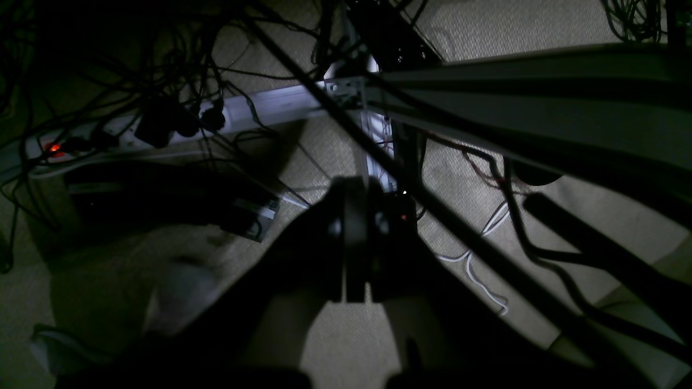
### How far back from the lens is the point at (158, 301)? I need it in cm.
62.4

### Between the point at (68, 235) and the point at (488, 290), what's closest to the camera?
point at (68, 235)

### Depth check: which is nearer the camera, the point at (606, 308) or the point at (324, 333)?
point at (324, 333)

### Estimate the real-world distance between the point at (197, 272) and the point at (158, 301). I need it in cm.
10.9

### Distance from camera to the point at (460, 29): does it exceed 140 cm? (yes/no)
No.

